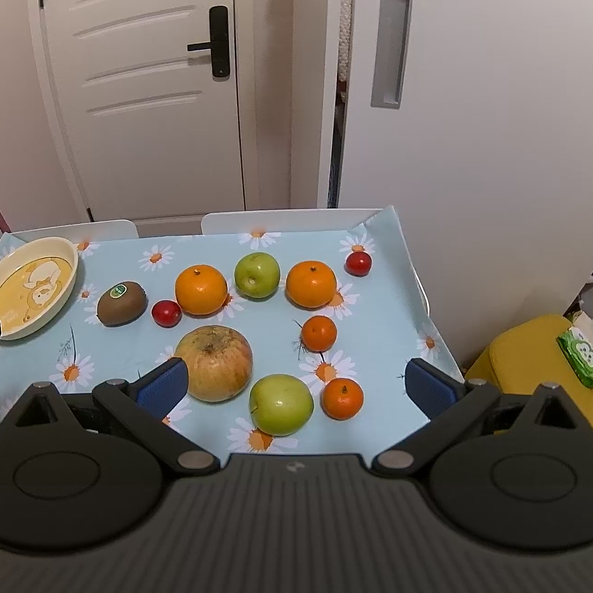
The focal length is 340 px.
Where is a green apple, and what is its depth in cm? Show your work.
Position in the image: (280, 402)
Endpoints: (249, 405), (313, 405)
Span in pixels = 313 - 249 = 64 px
Real span ≈ 5.5 cm
Depth = focal length · real span / span in pixels = 340 · 5.5 / 64 = 29.2 cm
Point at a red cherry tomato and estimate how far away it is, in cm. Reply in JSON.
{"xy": [166, 314], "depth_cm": 36.6}
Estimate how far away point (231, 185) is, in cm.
139.7
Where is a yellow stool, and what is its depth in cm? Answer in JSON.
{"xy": [523, 357], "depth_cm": 71.7}
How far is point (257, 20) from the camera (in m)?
0.911
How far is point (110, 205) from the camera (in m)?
1.393
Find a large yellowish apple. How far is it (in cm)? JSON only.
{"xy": [215, 353], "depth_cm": 28.2}
